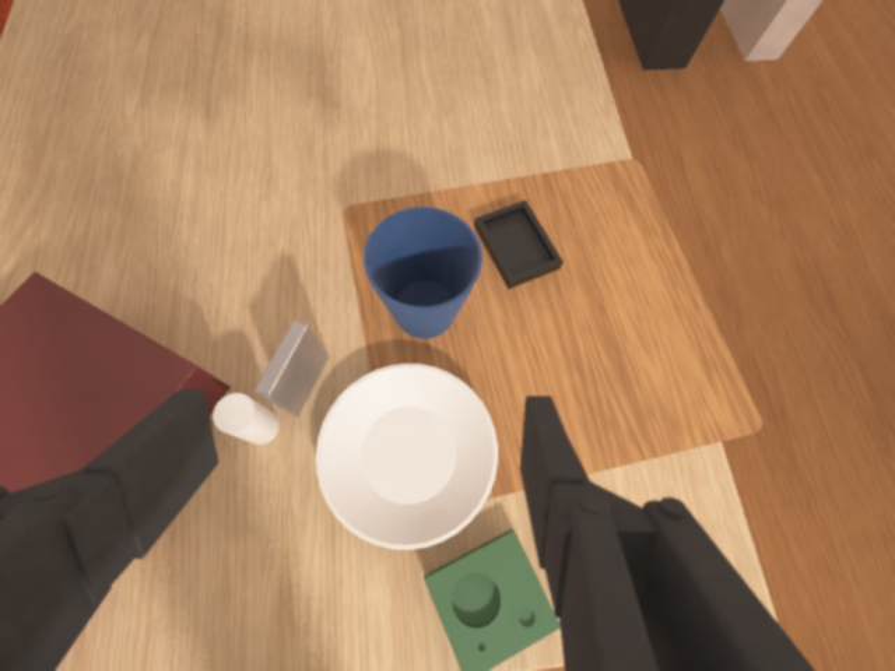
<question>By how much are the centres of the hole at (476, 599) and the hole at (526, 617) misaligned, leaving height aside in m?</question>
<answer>0.04</answer>
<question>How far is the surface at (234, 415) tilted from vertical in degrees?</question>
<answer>90</answer>
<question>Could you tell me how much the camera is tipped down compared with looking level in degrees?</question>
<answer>69</answer>
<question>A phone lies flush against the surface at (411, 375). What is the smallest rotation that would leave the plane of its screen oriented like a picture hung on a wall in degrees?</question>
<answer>50</answer>
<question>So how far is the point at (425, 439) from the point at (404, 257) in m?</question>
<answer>0.15</answer>
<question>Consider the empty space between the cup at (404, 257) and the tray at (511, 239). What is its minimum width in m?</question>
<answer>0.05</answer>
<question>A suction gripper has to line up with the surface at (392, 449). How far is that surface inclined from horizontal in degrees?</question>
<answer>0</answer>
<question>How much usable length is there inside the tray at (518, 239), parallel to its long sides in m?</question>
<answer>0.07</answer>
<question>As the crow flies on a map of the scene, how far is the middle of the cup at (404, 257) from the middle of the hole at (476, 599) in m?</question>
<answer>0.24</answer>
